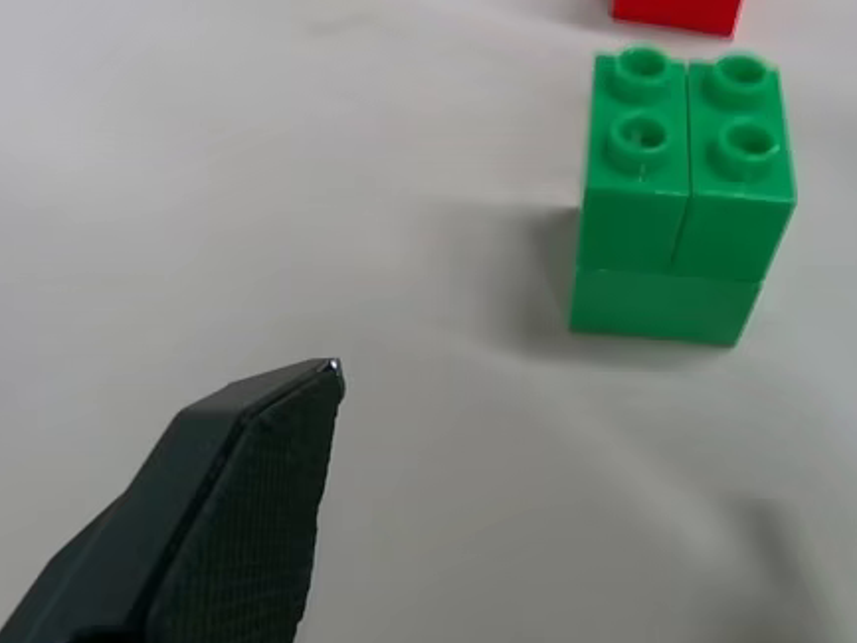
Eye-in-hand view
<question>open gripper how much for the green cube at pixel (x=638, y=127)?</question>
<answer>1.5 cm</answer>
<question>Give me the depth of the green cube at pixel (x=638, y=127).</question>
<answer>12.2 cm</answer>
<question>Whats the length of the green cube at pixel (x=638, y=127)</question>
<answer>3.7 cm</answer>
